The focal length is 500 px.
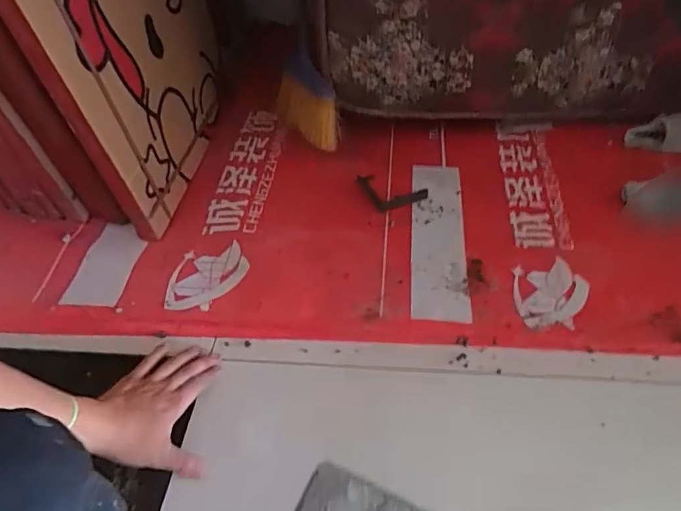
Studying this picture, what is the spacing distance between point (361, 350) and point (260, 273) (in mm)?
201

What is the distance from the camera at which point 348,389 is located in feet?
2.07

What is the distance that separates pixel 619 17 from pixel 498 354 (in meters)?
0.56

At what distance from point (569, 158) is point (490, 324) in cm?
35.7

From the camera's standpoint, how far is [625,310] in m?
0.65

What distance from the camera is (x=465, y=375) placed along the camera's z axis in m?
0.63

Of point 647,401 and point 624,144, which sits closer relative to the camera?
point 647,401

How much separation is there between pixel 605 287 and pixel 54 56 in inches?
29.41

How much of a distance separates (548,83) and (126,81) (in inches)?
25.72

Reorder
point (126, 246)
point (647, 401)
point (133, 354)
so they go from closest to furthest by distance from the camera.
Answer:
point (647, 401) → point (133, 354) → point (126, 246)

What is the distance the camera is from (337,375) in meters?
0.64

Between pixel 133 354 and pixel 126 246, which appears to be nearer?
pixel 133 354

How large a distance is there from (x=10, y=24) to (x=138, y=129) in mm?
197

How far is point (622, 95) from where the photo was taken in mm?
838

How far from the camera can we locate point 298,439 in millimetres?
599

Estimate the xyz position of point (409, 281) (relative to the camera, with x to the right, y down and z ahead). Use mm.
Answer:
(100, 38, 719)

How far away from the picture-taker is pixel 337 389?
632 millimetres

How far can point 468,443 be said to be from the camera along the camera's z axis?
57.3cm

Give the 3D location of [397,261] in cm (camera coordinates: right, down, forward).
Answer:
(8.6, 1.0, 74.5)

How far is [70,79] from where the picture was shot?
0.62 m

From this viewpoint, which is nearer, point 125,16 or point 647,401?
point 647,401

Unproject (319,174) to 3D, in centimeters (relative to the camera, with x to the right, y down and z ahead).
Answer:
(-3.6, -14.3, 89.1)

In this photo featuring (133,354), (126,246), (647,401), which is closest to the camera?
(647,401)
